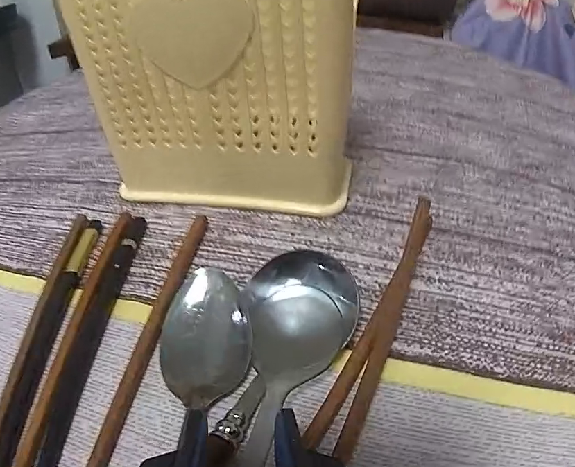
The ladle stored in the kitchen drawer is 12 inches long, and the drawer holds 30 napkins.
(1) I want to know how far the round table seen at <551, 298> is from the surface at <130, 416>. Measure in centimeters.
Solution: 19.6
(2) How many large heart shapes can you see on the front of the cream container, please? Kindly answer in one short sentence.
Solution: There is one large heart shape on the front of the container.
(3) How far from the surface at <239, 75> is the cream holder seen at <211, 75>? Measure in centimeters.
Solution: 1.3
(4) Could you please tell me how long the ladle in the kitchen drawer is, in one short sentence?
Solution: The ladle is 12 inches long.
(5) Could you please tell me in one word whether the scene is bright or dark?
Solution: Bright
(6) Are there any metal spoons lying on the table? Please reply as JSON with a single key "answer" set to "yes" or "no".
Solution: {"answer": "yes"}
